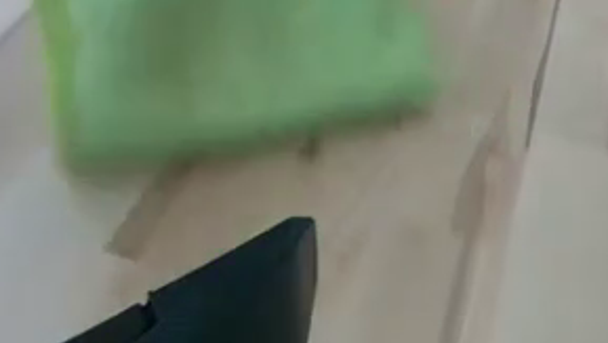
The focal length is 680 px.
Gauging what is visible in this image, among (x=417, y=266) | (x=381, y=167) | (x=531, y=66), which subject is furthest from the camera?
(x=531, y=66)

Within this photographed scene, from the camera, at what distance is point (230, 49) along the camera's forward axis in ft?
0.91

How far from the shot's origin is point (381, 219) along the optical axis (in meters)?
0.25

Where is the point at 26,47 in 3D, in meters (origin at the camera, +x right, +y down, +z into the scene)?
(-0.115, -0.054, 0.316)

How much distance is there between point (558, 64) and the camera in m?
0.31

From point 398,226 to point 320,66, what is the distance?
0.08 m

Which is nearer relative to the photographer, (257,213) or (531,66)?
(257,213)

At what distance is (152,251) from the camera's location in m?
0.25

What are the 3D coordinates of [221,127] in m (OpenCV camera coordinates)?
(-0.030, -0.017, 0.274)

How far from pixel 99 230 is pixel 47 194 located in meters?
0.03

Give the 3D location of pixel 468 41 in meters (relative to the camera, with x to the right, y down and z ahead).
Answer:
(0.080, -0.063, 0.320)

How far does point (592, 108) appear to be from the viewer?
0.955ft

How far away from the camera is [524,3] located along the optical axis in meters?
0.34

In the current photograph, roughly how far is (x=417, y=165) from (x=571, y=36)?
0.12 meters

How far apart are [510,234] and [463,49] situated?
0.11 metres

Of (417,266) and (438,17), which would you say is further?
(438,17)

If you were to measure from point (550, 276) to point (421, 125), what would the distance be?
85 mm

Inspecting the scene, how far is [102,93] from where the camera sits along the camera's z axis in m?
0.26

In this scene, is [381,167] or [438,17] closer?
[381,167]

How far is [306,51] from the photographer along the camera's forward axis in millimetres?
284

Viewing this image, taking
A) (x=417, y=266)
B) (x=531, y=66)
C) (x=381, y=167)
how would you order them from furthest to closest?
(x=531, y=66) > (x=381, y=167) > (x=417, y=266)

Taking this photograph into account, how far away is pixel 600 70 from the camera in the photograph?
307 millimetres

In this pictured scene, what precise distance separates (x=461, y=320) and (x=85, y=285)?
0.12 metres
